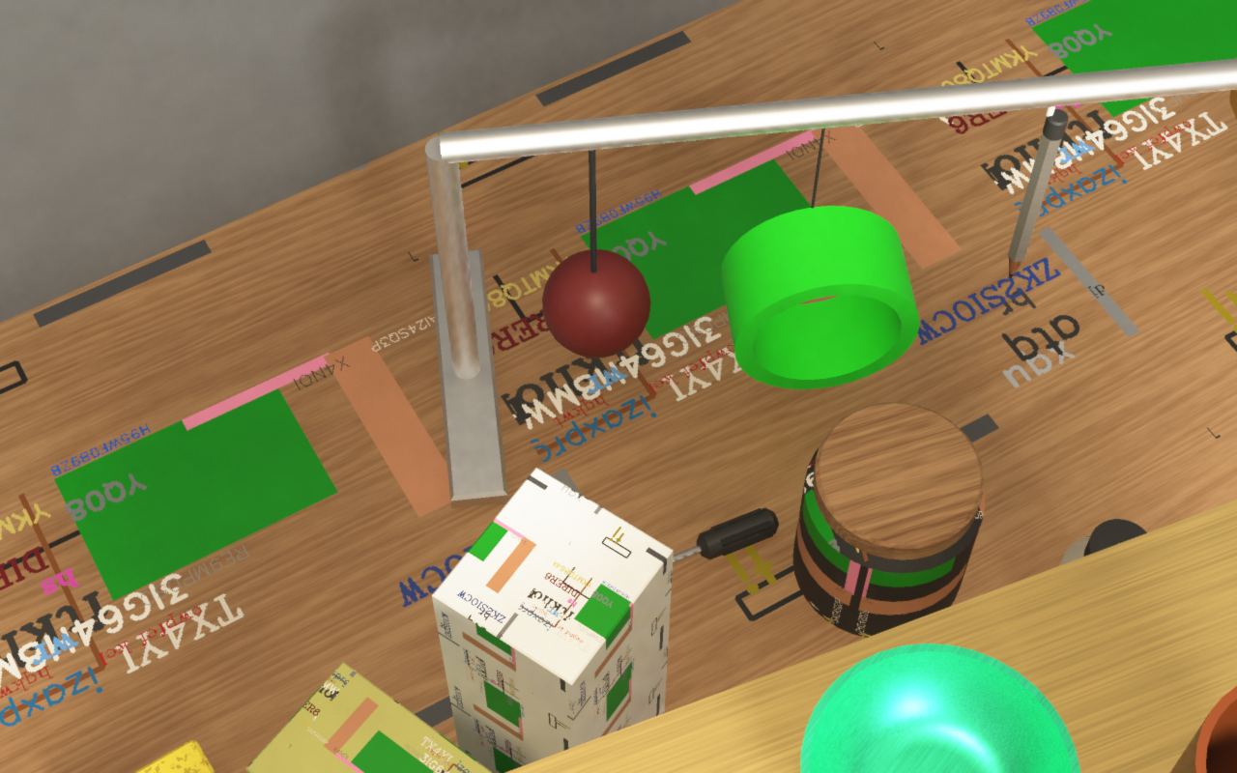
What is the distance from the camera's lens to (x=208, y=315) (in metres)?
1.09

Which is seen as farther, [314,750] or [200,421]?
[200,421]

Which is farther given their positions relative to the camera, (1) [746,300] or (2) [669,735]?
(1) [746,300]

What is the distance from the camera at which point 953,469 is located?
3.028 feet

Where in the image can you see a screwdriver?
[733,534]

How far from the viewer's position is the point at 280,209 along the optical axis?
1.13 meters

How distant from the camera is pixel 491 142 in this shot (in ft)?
2.93

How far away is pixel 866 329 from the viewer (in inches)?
40.22

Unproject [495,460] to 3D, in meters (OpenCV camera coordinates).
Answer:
(-0.065, 0.039, 1.026)

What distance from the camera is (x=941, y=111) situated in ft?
2.98

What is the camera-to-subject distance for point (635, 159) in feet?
3.77

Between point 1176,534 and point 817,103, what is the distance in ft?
0.92

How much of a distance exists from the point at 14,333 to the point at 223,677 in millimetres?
248

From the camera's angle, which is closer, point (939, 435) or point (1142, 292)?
point (939, 435)

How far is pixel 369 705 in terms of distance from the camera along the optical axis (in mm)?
882

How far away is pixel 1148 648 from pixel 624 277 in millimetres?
376

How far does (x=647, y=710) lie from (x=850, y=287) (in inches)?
8.93

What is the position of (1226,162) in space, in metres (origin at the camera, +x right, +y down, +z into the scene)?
(0.358, -0.132, 1.149)

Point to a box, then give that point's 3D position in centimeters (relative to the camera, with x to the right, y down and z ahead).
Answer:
(553, 627), at (-2.6, 9.7, 78.2)
